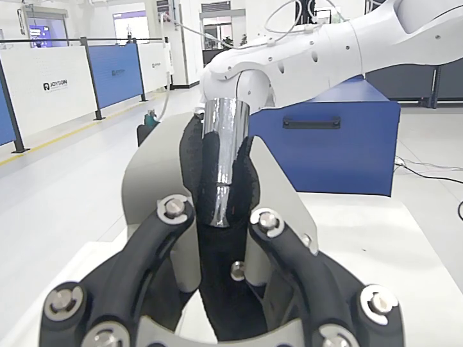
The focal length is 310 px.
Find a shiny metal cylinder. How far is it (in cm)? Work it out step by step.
Pixel: (224, 115)
Opposite edges: (219, 227), (227, 98)
Size in the image = √((227 − 219)² + (227 − 98)²) = 129 px
Actual size ≈ 5.2 cm
Depth = focal length × actual size ÷ size in the image = 310 × 5.2 ÷ 129 = 12.5 cm
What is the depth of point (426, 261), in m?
0.495
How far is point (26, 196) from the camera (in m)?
2.240
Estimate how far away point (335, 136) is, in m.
0.760
